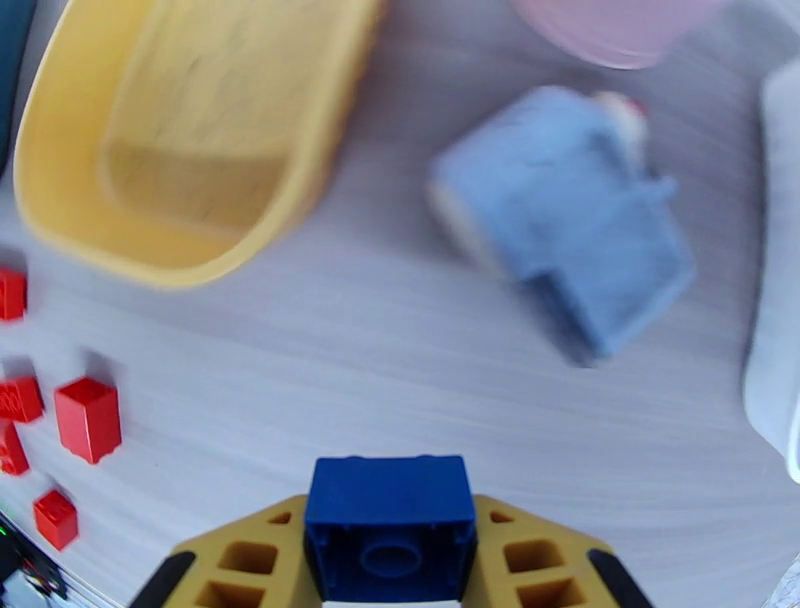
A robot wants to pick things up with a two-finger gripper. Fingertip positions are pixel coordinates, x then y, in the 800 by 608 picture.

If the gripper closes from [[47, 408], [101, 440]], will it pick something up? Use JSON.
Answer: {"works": false, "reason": "finger_hits_object"}

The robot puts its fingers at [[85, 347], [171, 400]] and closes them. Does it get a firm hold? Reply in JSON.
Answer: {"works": false, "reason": "misses"}

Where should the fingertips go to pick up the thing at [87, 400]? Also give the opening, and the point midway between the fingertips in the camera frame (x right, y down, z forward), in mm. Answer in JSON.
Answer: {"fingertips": [[70, 378], [121, 413]], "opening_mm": 48, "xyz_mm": [-180, 51, 195]}

